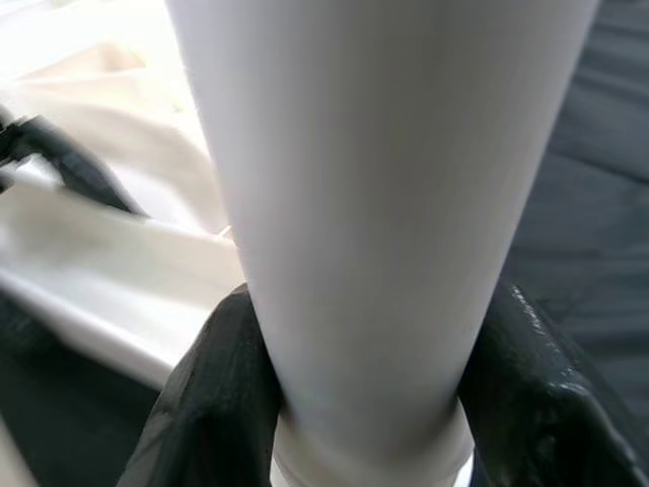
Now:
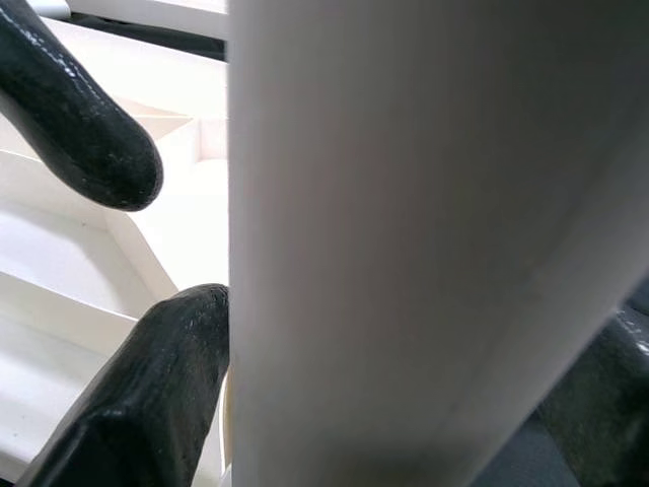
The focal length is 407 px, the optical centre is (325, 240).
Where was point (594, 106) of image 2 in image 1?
out of view
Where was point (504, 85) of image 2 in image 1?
out of view
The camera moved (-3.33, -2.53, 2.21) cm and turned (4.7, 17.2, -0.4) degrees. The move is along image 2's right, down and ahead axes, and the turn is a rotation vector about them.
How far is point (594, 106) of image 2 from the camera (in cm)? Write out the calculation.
In image 1: out of view, so can't triangulate
Depth ≈ 4.6 cm
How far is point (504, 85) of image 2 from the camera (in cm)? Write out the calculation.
In image 1: out of view, so can't triangulate
Depth ≈ 4.5 cm
